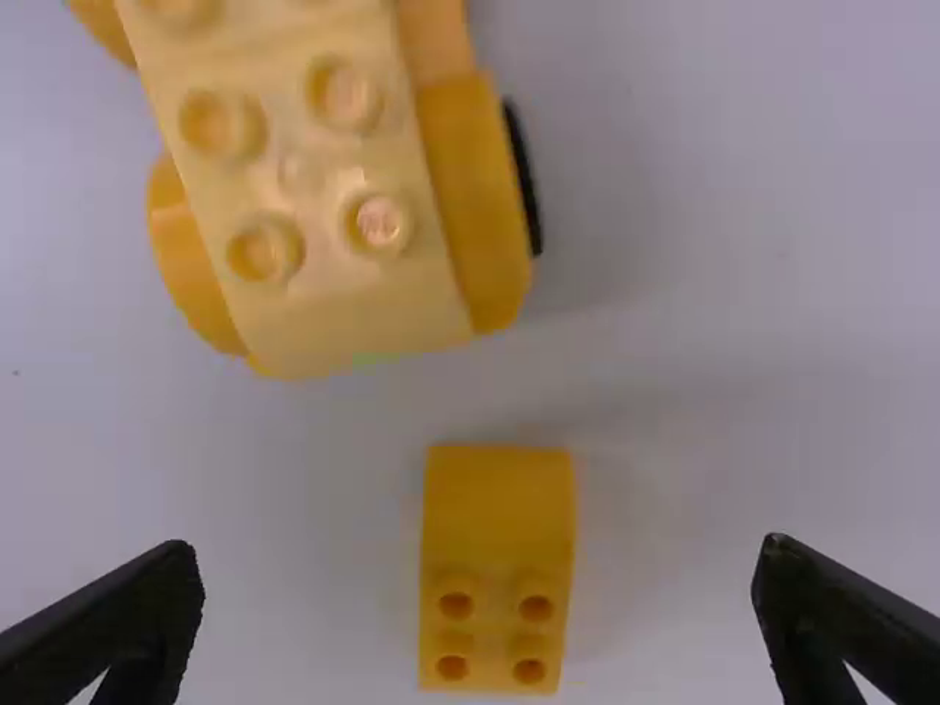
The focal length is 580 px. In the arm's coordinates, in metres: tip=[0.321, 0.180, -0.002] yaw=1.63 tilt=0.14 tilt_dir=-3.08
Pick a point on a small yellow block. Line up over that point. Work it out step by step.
Small yellow block: at (500, 566)
Where the gripper would land: (475, 518)
Offset right in the image: about 0.004 m
Offset up in the image: about -0.009 m
Image right, in the arm's axes = (cos(yaw), sin(yaw)) = (cos(1.63), sin(1.63)) = (-0.059, 0.998)
Image up, in the arm's axes = (-sin(yaw), cos(yaw)) = (-0.998, -0.059)
Move = offset right * image right + offset up * image up = 0.004 * (-0.059, 0.998) + (-0.009) * (-0.998, -0.059) = (0.009, 0.005) m
Goal = tip + move = (0.321, 0.180) + (0.009, 0.005) = (0.330, 0.185) m
Length of the move = sqrt(0.009^2 + 0.005^2) = 0.010 m
Lined up before the move (within 0.02 m)? 0.010 < 0.02, so yes
